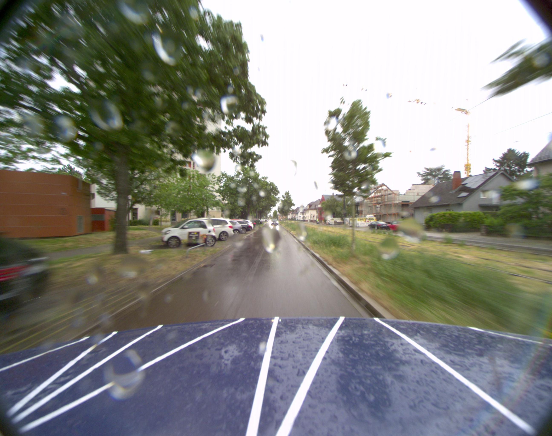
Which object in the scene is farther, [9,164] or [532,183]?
[532,183]

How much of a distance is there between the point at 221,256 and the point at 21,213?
412 inches

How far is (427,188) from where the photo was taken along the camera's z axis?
148 ft

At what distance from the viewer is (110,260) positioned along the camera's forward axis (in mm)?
5977

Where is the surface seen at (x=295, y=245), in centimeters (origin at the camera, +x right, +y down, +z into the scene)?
(118, 160, 1240)

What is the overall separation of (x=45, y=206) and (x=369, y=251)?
16.1m

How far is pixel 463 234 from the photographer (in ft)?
68.5

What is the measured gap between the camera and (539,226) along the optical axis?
49.4 feet

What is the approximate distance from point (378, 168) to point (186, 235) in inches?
364

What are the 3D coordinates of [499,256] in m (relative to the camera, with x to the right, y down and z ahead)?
(10.09, 1.67, 8.81)

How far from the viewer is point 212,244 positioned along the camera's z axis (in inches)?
443

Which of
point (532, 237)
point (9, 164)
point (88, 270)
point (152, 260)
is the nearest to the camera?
point (88, 270)

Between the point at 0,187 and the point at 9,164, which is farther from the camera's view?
the point at 9,164

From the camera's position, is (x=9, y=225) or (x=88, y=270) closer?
(x=88, y=270)

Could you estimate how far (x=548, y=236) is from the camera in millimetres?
15099

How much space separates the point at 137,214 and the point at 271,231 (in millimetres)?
24688

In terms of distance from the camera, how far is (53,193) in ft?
33.9

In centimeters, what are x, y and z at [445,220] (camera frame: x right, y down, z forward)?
(1997, 2, 2299)

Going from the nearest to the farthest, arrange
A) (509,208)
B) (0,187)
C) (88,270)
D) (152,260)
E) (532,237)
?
(88,270)
(152,260)
(0,187)
(532,237)
(509,208)

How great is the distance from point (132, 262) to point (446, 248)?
1549 cm

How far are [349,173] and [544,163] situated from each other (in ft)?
80.9

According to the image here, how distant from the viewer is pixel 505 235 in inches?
656

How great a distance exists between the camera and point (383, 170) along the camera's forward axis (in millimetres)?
6728
